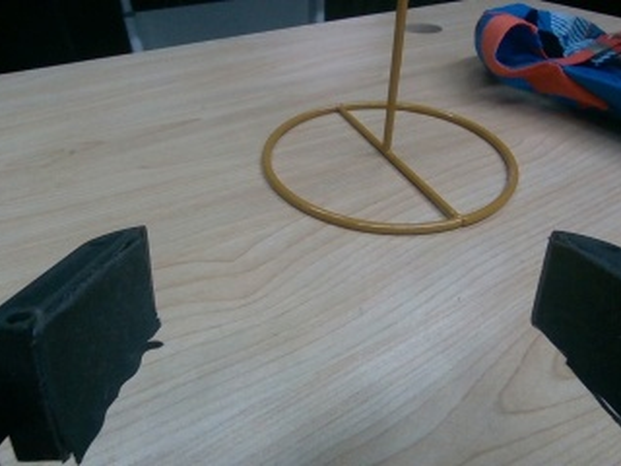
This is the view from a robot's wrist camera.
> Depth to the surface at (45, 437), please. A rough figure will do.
0.06 meters
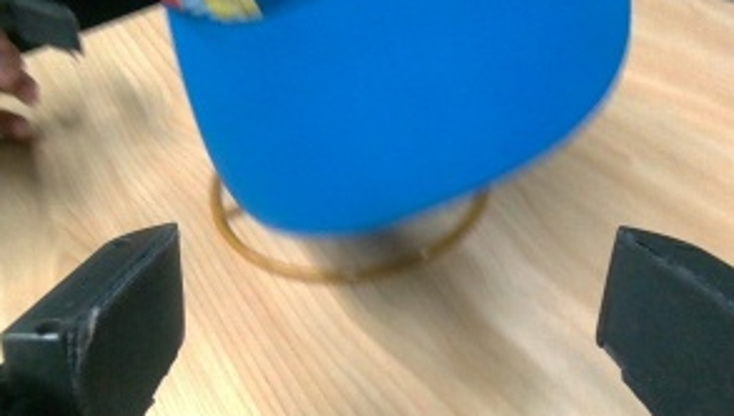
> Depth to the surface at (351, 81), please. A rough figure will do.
0.16 meters
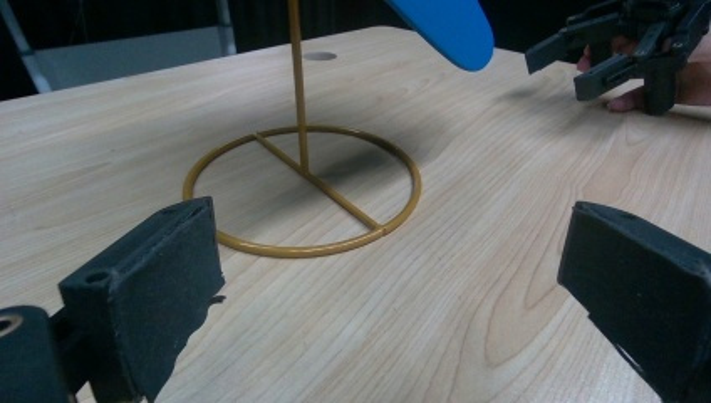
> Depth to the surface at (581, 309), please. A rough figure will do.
0.17 meters
